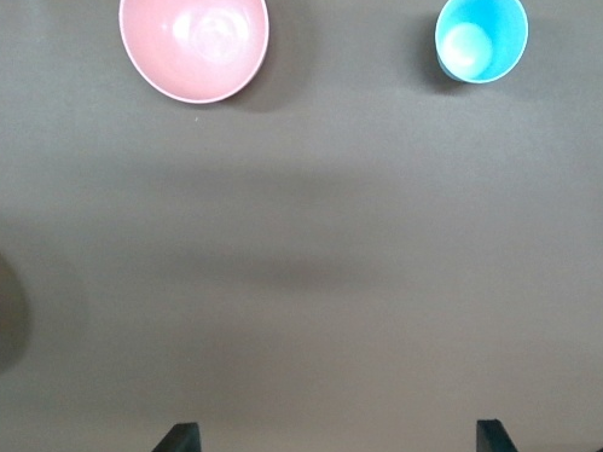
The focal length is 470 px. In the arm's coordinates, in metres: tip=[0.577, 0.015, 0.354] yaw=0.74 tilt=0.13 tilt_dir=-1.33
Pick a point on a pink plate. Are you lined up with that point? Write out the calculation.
Pink plate: at (192, 19)
Spot straight below the gripper: (378, 235)
Offset right in the image ≈ -0.178 m
Offset up in the image ≈ 0.218 m
Image right, in the arm's axes = (cos(yaw), sin(yaw)) = (cos(0.74), sin(0.74)) = (0.738, 0.674)
Image up, in the arm's axes = (-sin(yaw), cos(yaw)) = (-0.674, 0.738)
Move = offset right × image right + offset up × image up = -0.178 × (0.738, 0.674) + 0.218 × (-0.674, 0.738) = (-0.278, 0.041) m
Goal = tip + move = (0.577, 0.015) + (-0.278, 0.041) = (0.299, 0.056) m
Distance to move = √((-0.278)² + 0.041²) = 0.281 m
Lined up (within 0.02 m)? 0.281 ≥ 0.02, so no
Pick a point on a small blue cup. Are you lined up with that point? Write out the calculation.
Small blue cup: at (482, 28)
Spot straight below the gripper: (378, 235)
Offset right in the image ≈ 0.103 m
Offset up in the image ≈ 0.206 m
Image right, in the arm's axes = (cos(yaw), sin(yaw)) = (cos(0.74), sin(0.74)) = (0.738, 0.674)
Image up, in the arm's axes = (-sin(yaw), cos(yaw)) = (-0.674, 0.738)
Move = offset right × image right + offset up × image up = 0.103 × (0.738, 0.674) + 0.206 × (-0.674, 0.738) = (-0.063, 0.221) m
Goal = tip + move = (0.577, 0.015) + (-0.063, 0.221) = (0.514, 0.236) m
Distance to move = √((-0.063)² + 0.221²) = 0.230 m
Lined up (within 0.02 m)? 0.230 ≥ 0.02, so no
